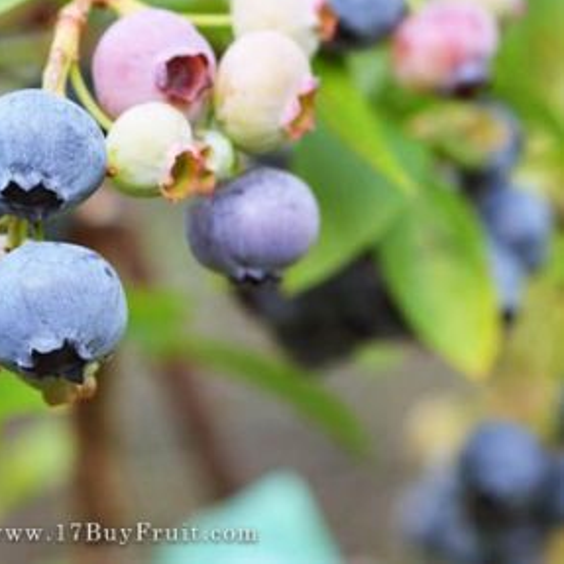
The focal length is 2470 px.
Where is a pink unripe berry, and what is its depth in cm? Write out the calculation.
Pixel: (264, 91)
Edges: (262, 152), (268, 30)
Apparent size = √((268 − 262)² + (152 − 30)²) = 122 px
Actual size ≈ 1.3 cm
Depth = focal length × actual size ÷ apparent size = 2470 × 1.3 ÷ 122 = 26.3 cm
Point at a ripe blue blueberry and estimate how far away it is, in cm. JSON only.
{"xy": [50, 311], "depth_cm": 23.2}
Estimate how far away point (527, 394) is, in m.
0.421
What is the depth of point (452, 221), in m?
0.332
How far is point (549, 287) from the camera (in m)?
0.402
